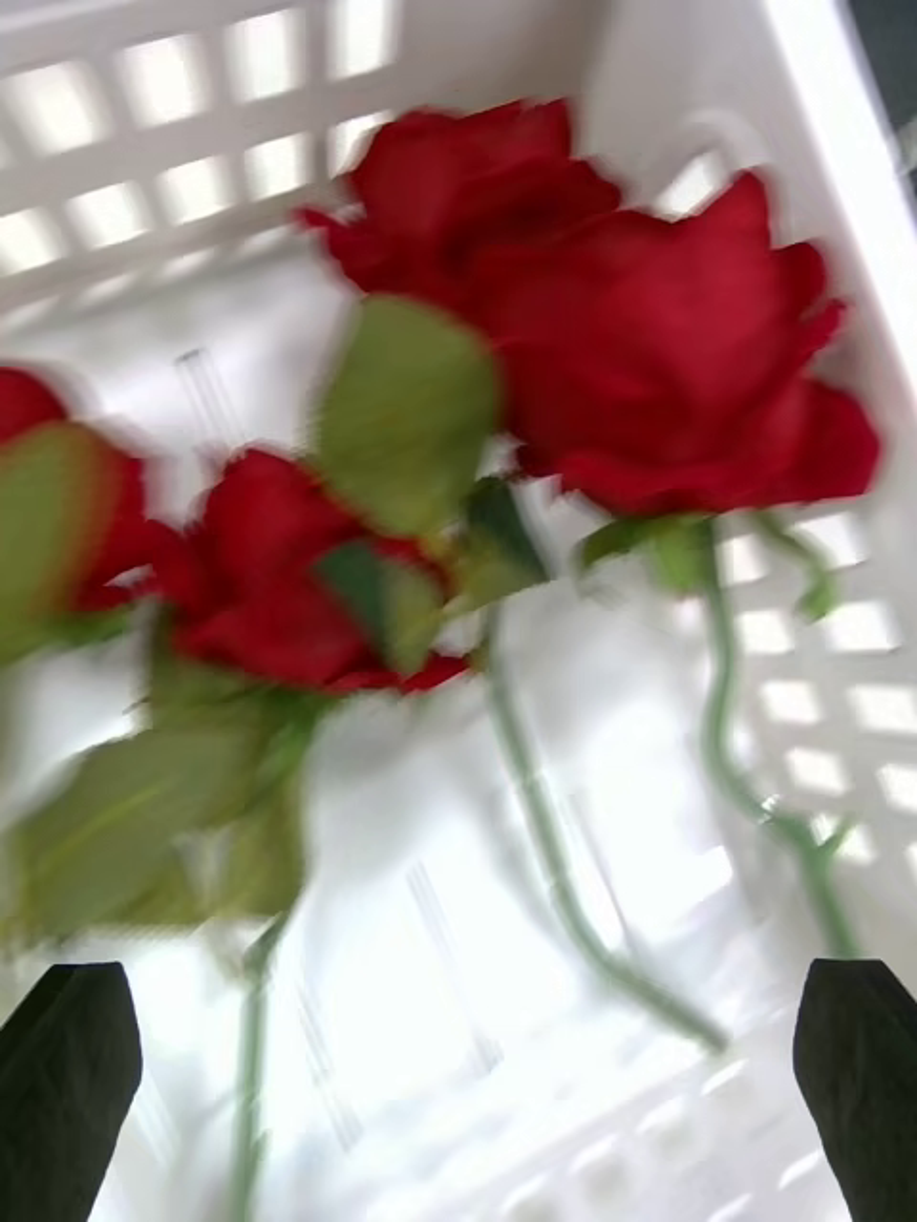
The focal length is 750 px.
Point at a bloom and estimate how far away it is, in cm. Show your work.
Position in the image: (428, 201)
Edges: (353, 281), (568, 113)
Size in pixels = √((568 - 353)² + (281 - 113)²) = 273 px
Real size ≈ 6.6 cm
Distance from the camera = focal length × real size / size in pixels = 750 × 6.6 / 273 = 18.1 cm
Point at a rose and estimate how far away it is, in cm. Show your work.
Position in the image: (625, 363)
Edges: (511, 414), (837, 324)
Size in pixels = √((837 - 511)² + (414 - 324)²) = 338 px
Real size ≈ 7.0 cm
Distance from the camera = focal length × real size / size in pixels = 750 × 7.0 / 338 = 15.5 cm
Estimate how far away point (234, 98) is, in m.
0.188
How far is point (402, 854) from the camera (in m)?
0.241
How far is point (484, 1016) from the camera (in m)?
0.245
